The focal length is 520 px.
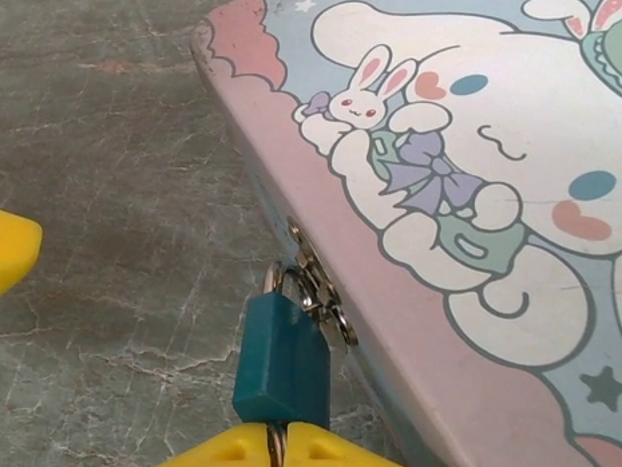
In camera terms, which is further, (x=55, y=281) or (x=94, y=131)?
(x=94, y=131)

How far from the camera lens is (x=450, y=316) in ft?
0.275

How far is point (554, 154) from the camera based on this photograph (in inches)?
3.91

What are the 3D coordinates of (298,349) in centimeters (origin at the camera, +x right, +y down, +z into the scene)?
(-0.2, 2.3, 10.4)

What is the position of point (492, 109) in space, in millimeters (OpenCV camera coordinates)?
(37, -25, 109)

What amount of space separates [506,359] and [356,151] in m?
0.051

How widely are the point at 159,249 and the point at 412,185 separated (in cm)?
12.6

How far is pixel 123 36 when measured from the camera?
0.990 feet

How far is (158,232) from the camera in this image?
0.672ft

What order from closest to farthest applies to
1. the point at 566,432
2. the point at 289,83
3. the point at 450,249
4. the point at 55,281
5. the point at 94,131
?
the point at 566,432
the point at 450,249
the point at 289,83
the point at 55,281
the point at 94,131

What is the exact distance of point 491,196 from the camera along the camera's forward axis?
96 mm

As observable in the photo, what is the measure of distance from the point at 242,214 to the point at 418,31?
0.100m

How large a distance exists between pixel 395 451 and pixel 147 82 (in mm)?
216

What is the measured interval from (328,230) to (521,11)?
7.4cm

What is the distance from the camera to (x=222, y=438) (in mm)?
83

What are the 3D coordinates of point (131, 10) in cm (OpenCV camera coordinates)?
(-11.0, -13.7, 31.9)

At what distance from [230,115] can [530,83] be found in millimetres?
67

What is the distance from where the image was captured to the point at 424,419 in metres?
0.079

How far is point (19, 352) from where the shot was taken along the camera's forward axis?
180 mm

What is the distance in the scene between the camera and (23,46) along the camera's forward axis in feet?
1.037

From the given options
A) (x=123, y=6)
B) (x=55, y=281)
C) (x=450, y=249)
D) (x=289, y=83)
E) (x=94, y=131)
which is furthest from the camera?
(x=123, y=6)

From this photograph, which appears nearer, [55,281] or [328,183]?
[328,183]

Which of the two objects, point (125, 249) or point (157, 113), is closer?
point (125, 249)
